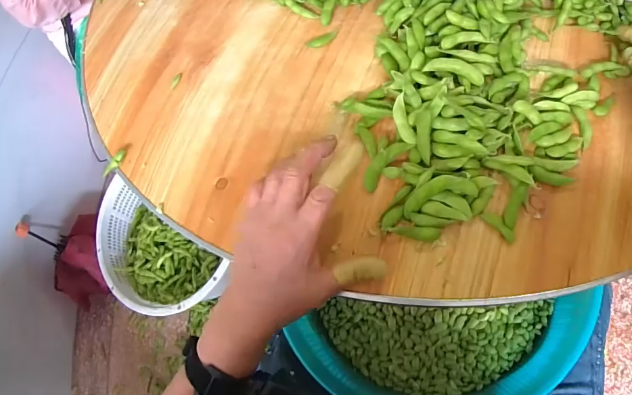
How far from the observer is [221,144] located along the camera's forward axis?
416mm

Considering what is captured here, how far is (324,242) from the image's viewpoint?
0.36 m

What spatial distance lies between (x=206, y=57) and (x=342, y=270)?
303mm

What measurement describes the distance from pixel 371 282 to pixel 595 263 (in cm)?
20.6

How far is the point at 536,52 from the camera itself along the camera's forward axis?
39.5 centimetres

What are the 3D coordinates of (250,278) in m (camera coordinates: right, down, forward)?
(-0.054, 0.061, 0.321)

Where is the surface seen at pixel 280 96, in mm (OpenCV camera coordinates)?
(-41, -103, 420)

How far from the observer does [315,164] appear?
336 millimetres

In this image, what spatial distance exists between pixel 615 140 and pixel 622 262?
0.13 m

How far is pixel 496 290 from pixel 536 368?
0.694 feet

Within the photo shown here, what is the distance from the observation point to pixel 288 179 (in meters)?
0.33

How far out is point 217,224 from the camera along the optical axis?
1.279 feet

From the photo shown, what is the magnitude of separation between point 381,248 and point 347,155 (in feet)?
0.29

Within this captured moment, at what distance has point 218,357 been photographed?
0.31 meters

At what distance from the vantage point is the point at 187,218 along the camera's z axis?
0.40 metres

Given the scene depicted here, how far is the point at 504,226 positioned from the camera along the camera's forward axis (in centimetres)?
33.3

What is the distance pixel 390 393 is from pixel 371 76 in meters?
0.39

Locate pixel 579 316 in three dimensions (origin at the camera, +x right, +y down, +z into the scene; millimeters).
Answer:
(326, 150, 430)
